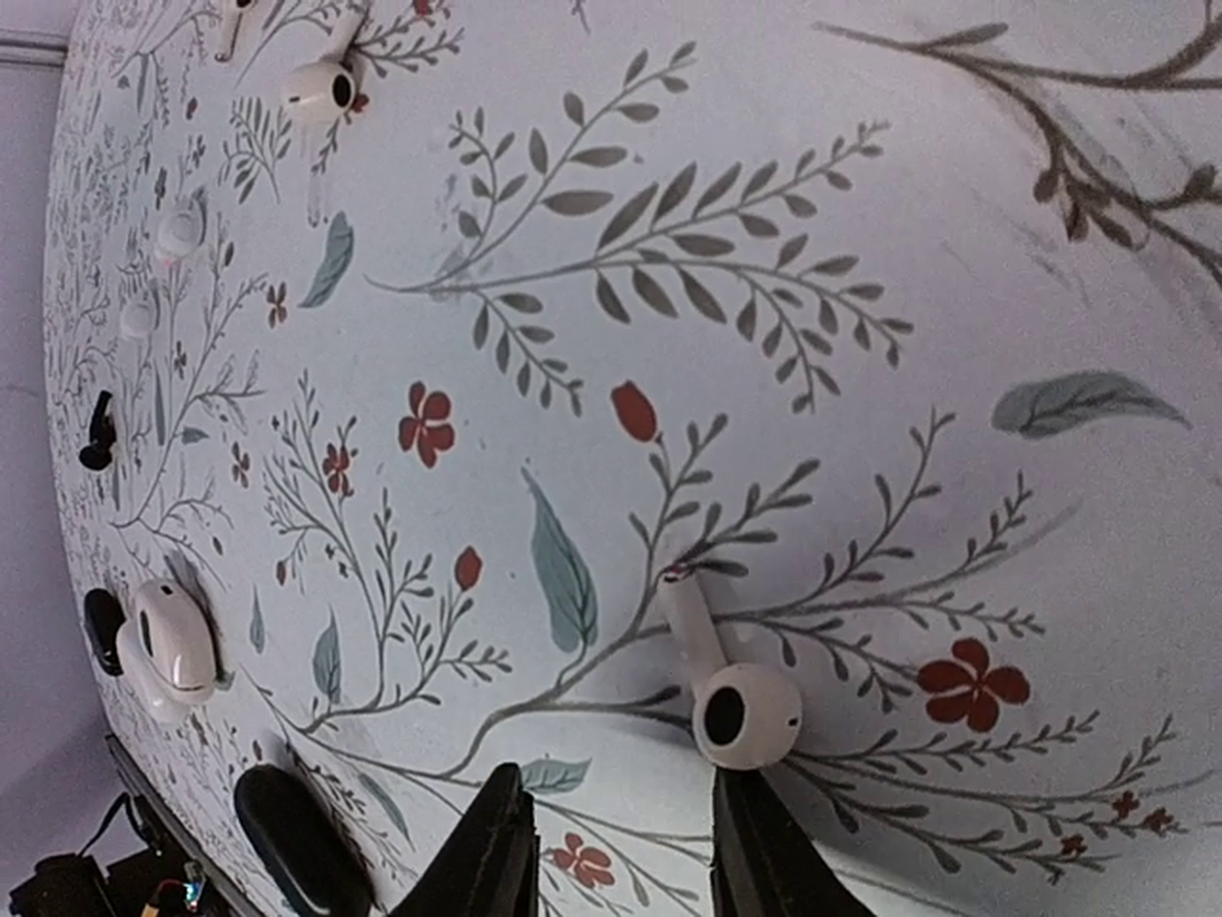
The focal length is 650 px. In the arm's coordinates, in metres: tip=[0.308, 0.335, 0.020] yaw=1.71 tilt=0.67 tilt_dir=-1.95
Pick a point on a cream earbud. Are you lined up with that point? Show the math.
Cream earbud: at (319, 90)
Going straight down, the gripper lands at: (662, 754)
Offset right in the picture ≈ -0.077 m
Offset up in the picture ≈ 0.130 m
Picture right, in the arm's axes = (cos(yaw), sin(yaw)) = (cos(1.71), sin(1.71)) = (-0.139, 0.990)
Picture up, in the arm's axes = (-sin(yaw), cos(yaw)) = (-0.990, -0.139)
Move = offset right · picture right + offset up · picture up = -0.077 · (-0.139, 0.990) + 0.130 · (-0.990, -0.139) = (-0.118, -0.094) m
New position = tip + move = (0.308, 0.335) + (-0.118, -0.094) = (0.190, 0.241) m
Distance to move = √((-0.118)² + (-0.094)²) = 0.151 m
Lined up (within 0.02 m)? 0.151 ≥ 0.02, so no
